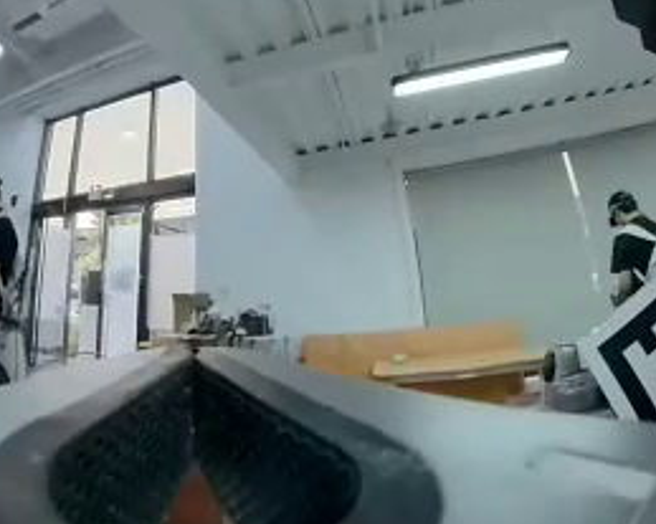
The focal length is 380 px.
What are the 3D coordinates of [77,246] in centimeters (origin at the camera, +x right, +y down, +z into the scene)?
(-383.6, -7.3, 513.0)

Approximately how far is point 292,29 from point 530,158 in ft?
10.183

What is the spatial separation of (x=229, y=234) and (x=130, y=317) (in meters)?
1.956

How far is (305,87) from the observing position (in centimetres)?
283.4

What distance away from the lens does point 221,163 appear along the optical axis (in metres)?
4.480

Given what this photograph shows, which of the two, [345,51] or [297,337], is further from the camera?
[297,337]

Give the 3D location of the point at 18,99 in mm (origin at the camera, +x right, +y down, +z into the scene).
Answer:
(-5342, -2714, 4775)

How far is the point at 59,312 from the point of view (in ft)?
16.154

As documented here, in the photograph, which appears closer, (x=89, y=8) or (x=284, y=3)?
(x=284, y=3)

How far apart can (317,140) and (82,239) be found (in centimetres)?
401.4

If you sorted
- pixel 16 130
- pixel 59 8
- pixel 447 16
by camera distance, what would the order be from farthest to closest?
1. pixel 16 130
2. pixel 59 8
3. pixel 447 16

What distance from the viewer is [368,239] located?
4.179 m

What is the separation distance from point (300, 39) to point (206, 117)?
2790 mm

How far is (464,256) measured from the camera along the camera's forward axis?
4.127m

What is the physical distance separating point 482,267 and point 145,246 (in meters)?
4.127

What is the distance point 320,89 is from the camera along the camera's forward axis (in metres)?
2.923

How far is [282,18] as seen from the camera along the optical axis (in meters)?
1.985

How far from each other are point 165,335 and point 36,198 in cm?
365.1

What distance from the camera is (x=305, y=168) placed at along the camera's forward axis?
432.3 centimetres

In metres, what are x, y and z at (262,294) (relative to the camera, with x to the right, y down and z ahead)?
(-0.702, 0.374, 4.271)

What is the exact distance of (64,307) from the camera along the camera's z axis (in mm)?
5017

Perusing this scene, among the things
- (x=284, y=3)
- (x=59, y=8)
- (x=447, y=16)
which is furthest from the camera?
(x=59, y=8)

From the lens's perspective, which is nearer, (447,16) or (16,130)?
(447,16)
